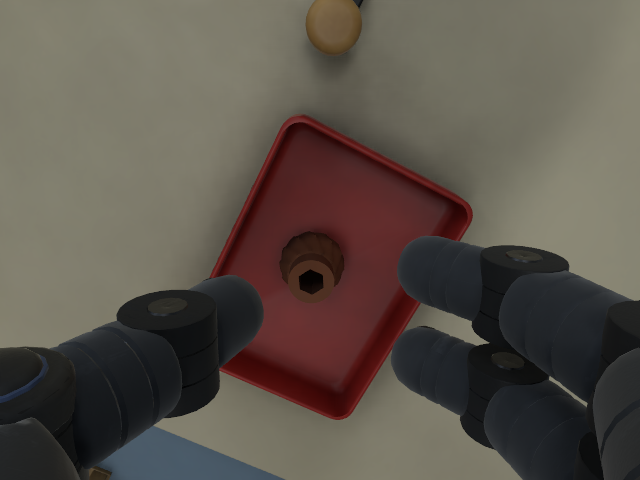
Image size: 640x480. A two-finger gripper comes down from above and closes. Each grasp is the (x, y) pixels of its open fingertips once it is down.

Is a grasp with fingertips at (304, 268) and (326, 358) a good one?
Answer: No

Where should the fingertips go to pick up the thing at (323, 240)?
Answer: [[301, 210], [321, 308]]

